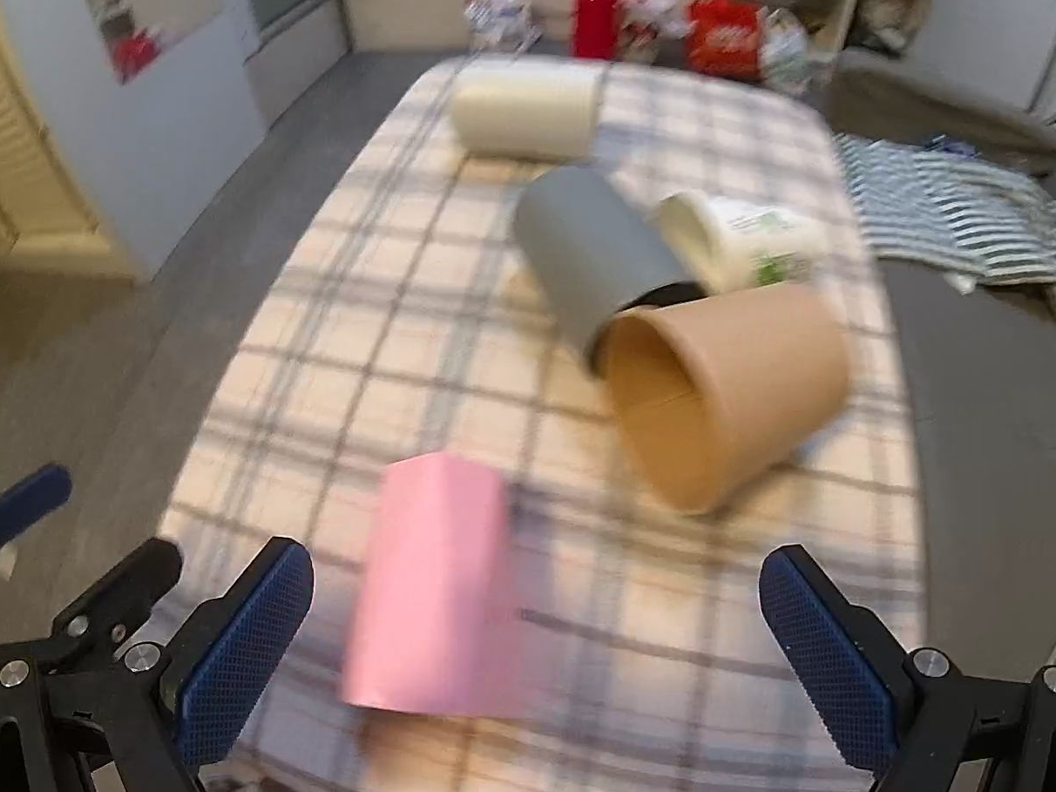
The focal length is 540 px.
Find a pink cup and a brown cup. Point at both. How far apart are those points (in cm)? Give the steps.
Pink cup: at (435, 627), depth ≈ 15.8 cm
Brown cup: at (715, 388), depth ≈ 17.6 cm
Difference across the image ≈ 12.1 cm
Depth difference = 17.6 − 15.8 = 1.8 cm
Straight-line distance = √(difference across the image² + depth difference²) = √(12.1² + 1.8²) = 12.2 cm
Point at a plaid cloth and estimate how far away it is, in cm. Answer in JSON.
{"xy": [672, 749], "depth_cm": 18.2}
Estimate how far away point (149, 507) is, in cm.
75.1
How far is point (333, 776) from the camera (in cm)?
17.2
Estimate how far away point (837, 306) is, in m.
0.304
